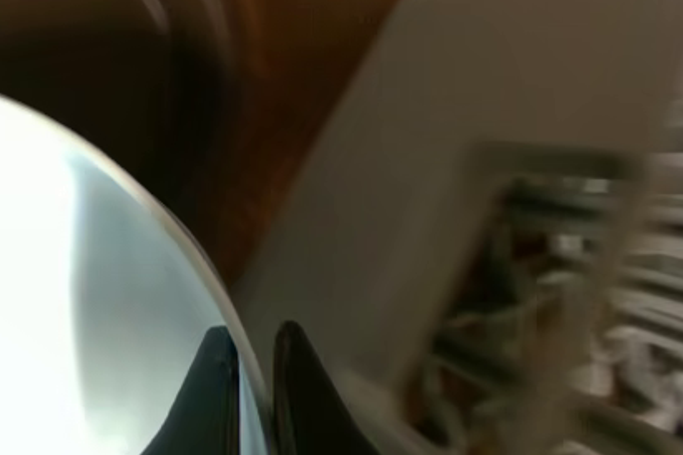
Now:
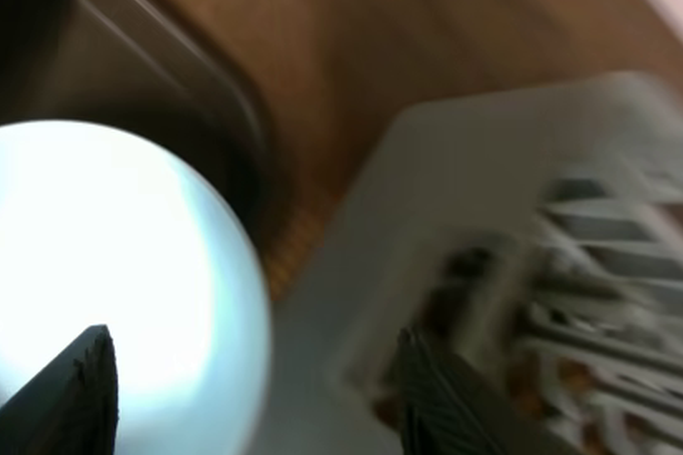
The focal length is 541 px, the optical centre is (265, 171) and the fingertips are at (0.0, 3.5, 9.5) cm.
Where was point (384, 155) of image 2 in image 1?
[389, 50]
